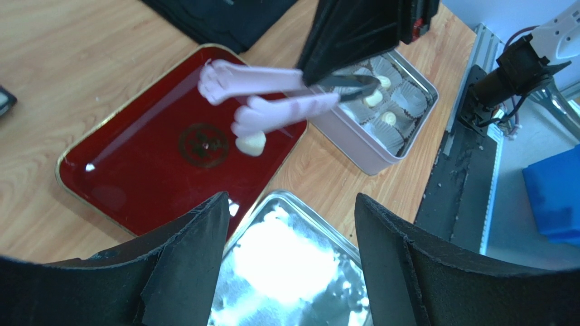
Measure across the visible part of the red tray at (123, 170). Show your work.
Physical size ≈ 19.2 cm
Edge pixels: (119, 224), (237, 100)
Size in pixels = sqrt((237 - 119)^2 + (224 - 100)^2) = 171 px
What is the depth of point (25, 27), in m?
0.31
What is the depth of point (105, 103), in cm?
30.9
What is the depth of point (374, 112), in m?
0.43
